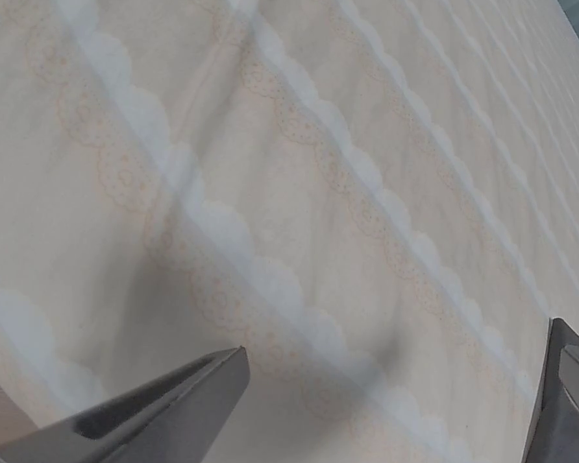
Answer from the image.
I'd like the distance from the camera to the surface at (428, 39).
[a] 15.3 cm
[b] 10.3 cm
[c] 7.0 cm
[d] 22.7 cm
d
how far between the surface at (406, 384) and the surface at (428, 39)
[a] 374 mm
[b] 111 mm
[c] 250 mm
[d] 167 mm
c
